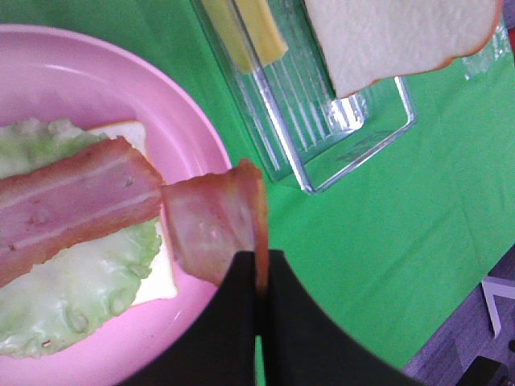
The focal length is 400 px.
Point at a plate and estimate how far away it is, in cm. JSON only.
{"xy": [58, 72], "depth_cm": 21.4}
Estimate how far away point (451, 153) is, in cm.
44.5
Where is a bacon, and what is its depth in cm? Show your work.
Location: (100, 190)
Opposite edges: (50, 164), (85, 241)
Span in the image = √((85 − 50)² + (241 − 164)²) = 85 px
Real span ≈ 4.1 cm
Depth = focal length × real span / span in the image = 400 × 4.1 / 85 = 19.3 cm
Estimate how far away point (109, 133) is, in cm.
21.8
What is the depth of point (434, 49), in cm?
27.4
